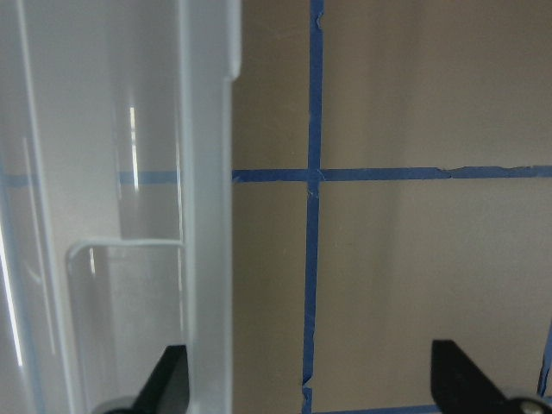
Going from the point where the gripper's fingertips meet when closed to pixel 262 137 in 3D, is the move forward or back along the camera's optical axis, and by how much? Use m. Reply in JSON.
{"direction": "forward", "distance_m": 0.153}

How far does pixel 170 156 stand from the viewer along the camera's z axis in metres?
0.311

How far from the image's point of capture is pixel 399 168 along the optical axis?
329 mm

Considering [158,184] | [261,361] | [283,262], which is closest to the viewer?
[158,184]

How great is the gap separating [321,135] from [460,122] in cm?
11.3

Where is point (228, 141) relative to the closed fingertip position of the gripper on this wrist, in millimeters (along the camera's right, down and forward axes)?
(-50, -108, 151)

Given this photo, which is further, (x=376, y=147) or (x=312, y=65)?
(x=376, y=147)

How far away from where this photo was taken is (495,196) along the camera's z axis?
34.4 centimetres

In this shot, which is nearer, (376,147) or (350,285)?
(376,147)

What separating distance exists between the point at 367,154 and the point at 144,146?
0.175 meters

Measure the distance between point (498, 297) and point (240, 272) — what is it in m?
0.241

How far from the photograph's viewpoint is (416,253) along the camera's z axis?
352 mm

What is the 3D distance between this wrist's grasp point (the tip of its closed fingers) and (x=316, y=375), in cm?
24.3

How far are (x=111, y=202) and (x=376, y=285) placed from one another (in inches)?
9.25

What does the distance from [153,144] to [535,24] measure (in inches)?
12.08

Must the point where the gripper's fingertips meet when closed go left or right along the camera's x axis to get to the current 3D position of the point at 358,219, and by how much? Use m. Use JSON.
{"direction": "right", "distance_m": 0.056}

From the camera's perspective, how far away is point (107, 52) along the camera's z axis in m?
0.286

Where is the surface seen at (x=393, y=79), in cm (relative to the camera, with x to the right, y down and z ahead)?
(8.9, -9.8, 30.9)

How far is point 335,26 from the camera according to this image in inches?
11.60

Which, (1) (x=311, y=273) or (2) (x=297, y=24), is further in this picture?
(1) (x=311, y=273)

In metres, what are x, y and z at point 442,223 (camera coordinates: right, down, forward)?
(0.142, 0.014, 0.346)

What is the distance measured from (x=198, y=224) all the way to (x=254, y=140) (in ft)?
0.538

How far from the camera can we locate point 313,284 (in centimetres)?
35.2

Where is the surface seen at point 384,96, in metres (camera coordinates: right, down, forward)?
(0.083, -0.086, 0.312)

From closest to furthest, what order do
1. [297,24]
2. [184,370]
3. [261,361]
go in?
[184,370]
[297,24]
[261,361]

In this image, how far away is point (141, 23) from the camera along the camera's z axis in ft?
0.929

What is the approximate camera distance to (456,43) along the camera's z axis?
0.305 meters
